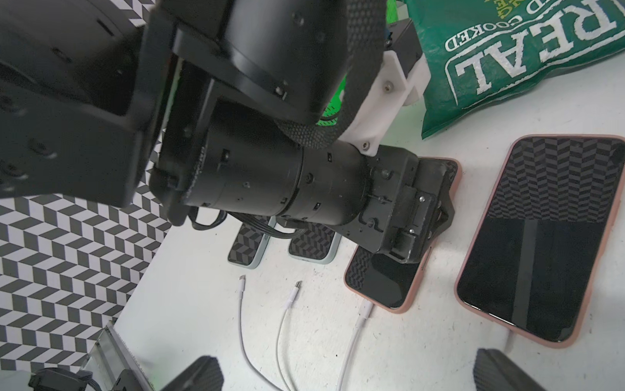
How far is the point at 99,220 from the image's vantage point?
55.7 cm

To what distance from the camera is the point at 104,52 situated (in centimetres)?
9.3

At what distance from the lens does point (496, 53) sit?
0.240 m

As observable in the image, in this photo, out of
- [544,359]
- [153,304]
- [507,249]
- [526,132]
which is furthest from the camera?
[153,304]

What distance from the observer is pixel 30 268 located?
494mm

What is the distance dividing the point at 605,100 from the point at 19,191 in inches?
13.68

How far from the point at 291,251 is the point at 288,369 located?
0.118m

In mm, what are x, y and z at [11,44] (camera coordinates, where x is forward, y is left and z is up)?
(73, 78, 36)

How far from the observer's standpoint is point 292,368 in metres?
0.249

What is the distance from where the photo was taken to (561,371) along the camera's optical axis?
0.143m

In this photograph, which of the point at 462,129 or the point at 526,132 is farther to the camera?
the point at 462,129

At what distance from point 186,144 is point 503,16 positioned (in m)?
0.307

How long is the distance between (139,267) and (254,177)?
24.83 inches

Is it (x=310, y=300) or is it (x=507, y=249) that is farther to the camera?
(x=310, y=300)

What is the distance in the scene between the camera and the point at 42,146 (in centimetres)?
8.1

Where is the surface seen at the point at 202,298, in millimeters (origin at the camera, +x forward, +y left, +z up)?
(396, 166, -148)

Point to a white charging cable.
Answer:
(365, 314)

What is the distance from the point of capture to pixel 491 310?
0.560 feet

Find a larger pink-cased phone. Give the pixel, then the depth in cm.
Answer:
[541,237], 17.3 cm
